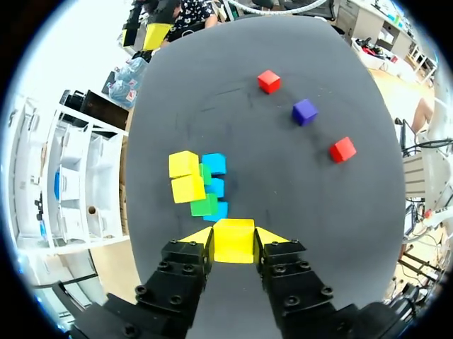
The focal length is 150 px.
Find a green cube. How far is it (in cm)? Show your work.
Location: (208, 206)
Edge pixels: (190, 205), (217, 204)
Size in pixels = sqrt((217 - 190)^2 + (205 - 204)^2) = 27 px
True size: about 3.8 cm
Depth = focal length * true size / size in pixels = 150 * 3.8 / 27 = 21.1 cm
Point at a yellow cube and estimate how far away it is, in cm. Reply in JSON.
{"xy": [182, 162], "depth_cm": 17.8}
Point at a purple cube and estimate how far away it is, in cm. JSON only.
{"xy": [304, 111], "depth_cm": 20.2}
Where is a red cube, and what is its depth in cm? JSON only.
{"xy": [267, 80], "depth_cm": 22.4}
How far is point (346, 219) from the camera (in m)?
0.190
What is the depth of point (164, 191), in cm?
28.3
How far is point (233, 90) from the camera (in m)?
0.273
